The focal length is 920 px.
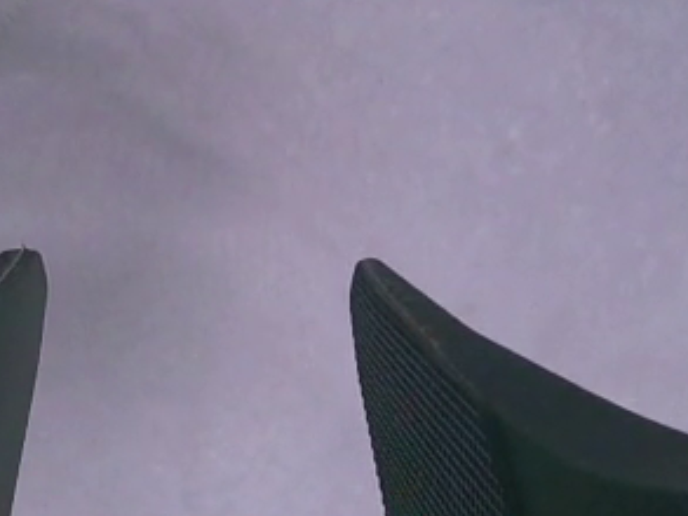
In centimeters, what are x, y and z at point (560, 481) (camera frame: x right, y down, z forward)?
(1.4, 1.5, 6.7)

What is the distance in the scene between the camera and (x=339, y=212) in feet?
0.657

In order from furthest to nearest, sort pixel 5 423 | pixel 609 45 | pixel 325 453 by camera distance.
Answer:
1. pixel 325 453
2. pixel 609 45
3. pixel 5 423

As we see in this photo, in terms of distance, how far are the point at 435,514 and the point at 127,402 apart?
120mm

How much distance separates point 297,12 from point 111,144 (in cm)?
4.6

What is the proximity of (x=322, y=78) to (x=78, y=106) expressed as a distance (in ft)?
0.163

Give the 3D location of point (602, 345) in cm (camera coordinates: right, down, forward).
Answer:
(6.0, 2.0, 23.3)

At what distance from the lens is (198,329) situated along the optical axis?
20.3 centimetres

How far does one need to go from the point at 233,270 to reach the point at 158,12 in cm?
5.8

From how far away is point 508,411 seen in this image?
0.089m

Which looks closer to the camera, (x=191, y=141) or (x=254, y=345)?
(x=191, y=141)

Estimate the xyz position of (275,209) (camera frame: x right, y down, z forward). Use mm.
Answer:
(-15, -10, 196)

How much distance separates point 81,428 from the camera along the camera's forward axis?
0.205 meters

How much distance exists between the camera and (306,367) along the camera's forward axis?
0.214m

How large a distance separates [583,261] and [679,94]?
0.042 m

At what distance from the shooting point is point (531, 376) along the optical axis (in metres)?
0.099

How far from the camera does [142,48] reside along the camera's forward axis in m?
0.174

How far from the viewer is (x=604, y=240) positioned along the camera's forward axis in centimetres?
22.1

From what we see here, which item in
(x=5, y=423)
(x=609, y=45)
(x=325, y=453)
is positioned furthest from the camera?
(x=325, y=453)

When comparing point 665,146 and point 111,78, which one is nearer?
point 111,78

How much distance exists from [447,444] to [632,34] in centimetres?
13.5

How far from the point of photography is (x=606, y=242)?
0.726 feet

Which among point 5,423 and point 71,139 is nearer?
point 5,423
